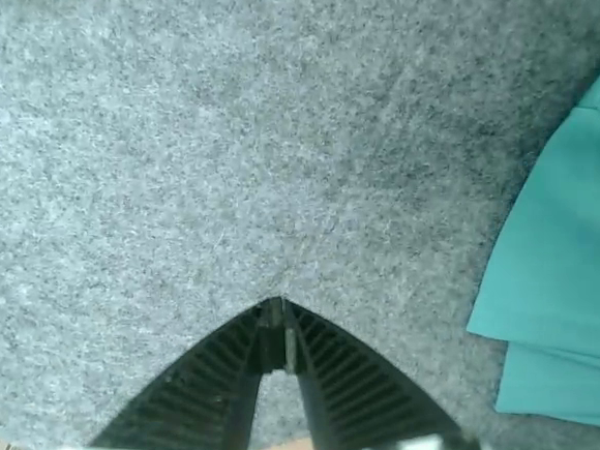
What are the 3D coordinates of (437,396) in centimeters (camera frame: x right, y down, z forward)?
(6.4, 8.0, 21.6)

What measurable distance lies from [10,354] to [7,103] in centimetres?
11.5

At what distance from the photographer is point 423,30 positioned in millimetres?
177

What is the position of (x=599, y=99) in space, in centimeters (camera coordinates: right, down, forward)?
(11.7, -4.9, 18.0)

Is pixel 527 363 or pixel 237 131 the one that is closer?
pixel 237 131

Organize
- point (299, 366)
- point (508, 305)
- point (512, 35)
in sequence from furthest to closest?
point (508, 305), point (512, 35), point (299, 366)

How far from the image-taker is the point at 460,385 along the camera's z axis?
21.4 centimetres

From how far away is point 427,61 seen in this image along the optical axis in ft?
0.59

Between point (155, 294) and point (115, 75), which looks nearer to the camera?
point (115, 75)

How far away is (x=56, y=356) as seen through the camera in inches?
8.74

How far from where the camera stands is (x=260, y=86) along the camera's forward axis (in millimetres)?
185

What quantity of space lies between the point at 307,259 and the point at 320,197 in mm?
28

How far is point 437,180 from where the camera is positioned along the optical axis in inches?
7.56

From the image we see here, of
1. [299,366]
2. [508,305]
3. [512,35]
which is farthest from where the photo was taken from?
[508,305]

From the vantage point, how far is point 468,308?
206 mm

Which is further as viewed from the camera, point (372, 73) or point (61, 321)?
point (61, 321)

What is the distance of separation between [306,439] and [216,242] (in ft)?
0.35

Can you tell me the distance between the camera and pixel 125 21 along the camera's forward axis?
7.14 inches

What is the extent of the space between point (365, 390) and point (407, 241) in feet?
0.37

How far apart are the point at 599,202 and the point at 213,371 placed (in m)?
0.17

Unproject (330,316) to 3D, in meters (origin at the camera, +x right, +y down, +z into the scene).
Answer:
(0.014, 0.041, 0.209)

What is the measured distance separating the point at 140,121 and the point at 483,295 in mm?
163

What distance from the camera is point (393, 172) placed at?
0.630 ft
